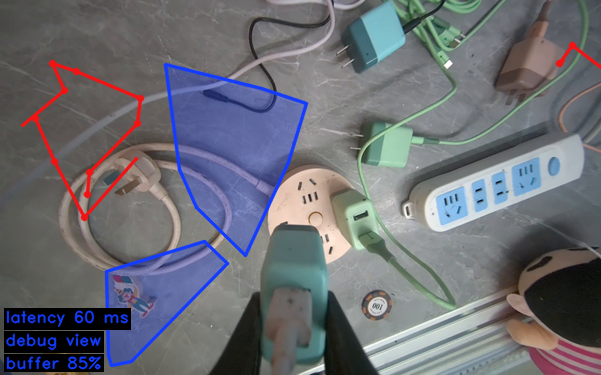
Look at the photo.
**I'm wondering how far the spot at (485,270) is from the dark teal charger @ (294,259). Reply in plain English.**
The spot at (485,270) lies at a distance from the dark teal charger @ (294,259) of about 13.5 inches.

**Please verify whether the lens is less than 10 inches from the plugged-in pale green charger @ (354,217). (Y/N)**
Y

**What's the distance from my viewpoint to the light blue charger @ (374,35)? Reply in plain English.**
The light blue charger @ (374,35) is at a depth of 7.6 inches.

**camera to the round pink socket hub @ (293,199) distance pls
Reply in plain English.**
The range from the camera to the round pink socket hub @ (293,199) is 8.4 inches.

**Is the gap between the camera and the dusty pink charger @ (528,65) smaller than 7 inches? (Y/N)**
N

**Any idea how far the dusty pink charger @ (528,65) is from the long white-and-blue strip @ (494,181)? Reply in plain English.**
distance from the dusty pink charger @ (528,65) to the long white-and-blue strip @ (494,181) is roughly 4.5 inches

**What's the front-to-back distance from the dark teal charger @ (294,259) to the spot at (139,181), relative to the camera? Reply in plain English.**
The extra depth of the spot at (139,181) over the dark teal charger @ (294,259) is 4.6 inches.

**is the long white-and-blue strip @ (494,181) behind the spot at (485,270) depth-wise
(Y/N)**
N

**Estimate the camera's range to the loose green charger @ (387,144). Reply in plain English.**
The image puts the loose green charger @ (387,144) at a depth of 8.4 inches.

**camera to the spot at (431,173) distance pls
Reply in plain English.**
The camera is separated from the spot at (431,173) by 10.0 inches.

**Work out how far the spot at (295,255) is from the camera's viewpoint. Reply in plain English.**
The z-distance from the camera to the spot at (295,255) is 3.3 inches.

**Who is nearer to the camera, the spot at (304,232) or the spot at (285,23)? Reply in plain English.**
The nearer to the camera, of the spot at (304,232) and the spot at (285,23), is the spot at (304,232).

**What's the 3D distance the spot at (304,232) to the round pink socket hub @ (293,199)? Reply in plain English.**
The Euclidean distance from the spot at (304,232) to the round pink socket hub @ (293,199) measures 4.4 inches.

